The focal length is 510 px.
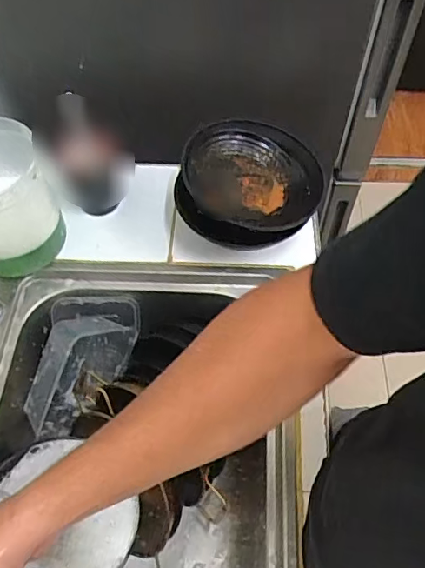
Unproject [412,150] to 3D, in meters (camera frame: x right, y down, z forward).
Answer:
(0.706, -0.470, 1.794)

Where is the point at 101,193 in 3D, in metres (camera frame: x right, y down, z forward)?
(-0.155, -0.126, 0.709)

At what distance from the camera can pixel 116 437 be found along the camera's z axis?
35.0 cm

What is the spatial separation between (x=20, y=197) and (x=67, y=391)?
288 millimetres

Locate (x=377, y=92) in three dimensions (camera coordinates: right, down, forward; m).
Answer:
(0.267, -0.309, 0.820)

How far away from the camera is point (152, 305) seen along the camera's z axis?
676mm

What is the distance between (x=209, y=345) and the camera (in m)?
0.355

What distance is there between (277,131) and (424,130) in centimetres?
136.4

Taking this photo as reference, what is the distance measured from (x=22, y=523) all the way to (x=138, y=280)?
0.370 m

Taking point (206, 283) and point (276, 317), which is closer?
point (276, 317)

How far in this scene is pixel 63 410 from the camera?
0.708 m

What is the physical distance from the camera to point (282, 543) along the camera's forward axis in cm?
50.9

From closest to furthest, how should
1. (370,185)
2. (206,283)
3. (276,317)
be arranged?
1. (276,317)
2. (206,283)
3. (370,185)

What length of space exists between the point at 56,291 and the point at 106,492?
0.361 metres

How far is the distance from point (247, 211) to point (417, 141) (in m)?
1.398

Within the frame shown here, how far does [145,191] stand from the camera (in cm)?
74.5

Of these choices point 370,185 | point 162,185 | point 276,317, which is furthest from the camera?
point 370,185

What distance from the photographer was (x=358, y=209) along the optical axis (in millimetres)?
1550

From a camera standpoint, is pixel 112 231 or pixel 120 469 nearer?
pixel 120 469

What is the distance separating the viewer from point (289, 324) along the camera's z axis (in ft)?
1.092

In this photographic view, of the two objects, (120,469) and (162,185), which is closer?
(120,469)

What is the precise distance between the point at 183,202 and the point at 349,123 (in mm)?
408

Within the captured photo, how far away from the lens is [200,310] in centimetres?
67.3
